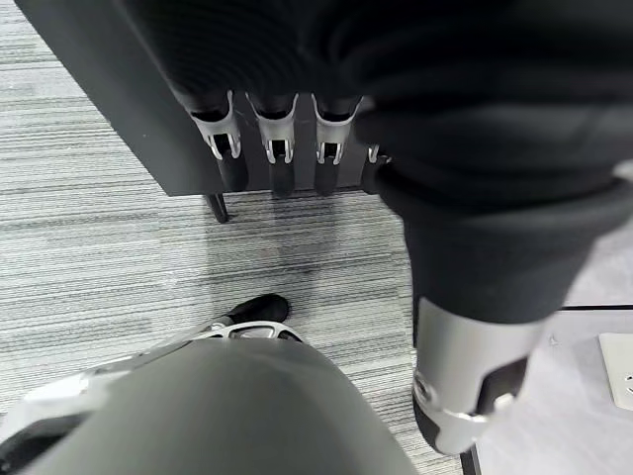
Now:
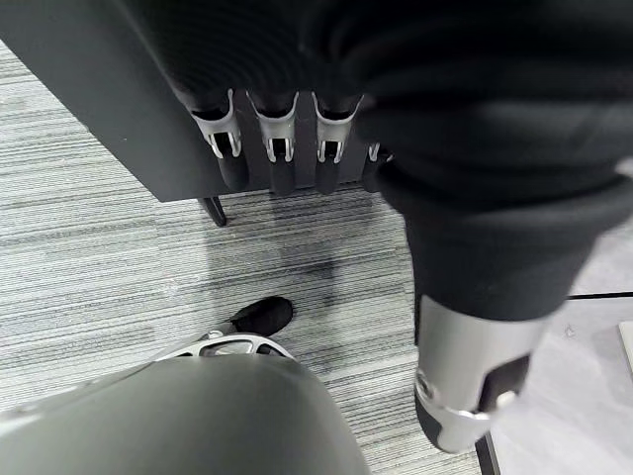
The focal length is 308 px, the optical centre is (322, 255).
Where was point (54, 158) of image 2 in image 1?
[61, 146]
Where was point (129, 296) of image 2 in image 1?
[128, 286]
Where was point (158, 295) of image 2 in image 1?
[157, 287]
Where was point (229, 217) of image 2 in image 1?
[231, 214]
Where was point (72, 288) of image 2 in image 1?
[72, 276]
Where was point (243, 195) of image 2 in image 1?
[245, 193]
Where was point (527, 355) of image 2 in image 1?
on the gripper
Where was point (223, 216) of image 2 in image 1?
[225, 212]
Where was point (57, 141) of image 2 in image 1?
[65, 129]
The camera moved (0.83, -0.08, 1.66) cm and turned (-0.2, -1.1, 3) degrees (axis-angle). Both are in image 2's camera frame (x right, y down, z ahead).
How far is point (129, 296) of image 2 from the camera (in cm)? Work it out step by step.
Match in image 1: (128, 286)
Lens distortion: small
Without the rotation = (128, 286) rotated by (0.2, 1.1, -3) degrees = (138, 294)
Disparity in x = 138 - 129 = 9 px, too small to triangulate
Depth: about 61.1 cm
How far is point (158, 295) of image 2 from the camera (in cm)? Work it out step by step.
Match in image 1: (157, 287)
Lens distortion: small
Without the rotation = (157, 287) rotated by (0.2, 1.1, -3) degrees = (166, 294)
Disparity in x = 166 - 158 = 8 px, too small to triangulate
Depth: about 61.7 cm
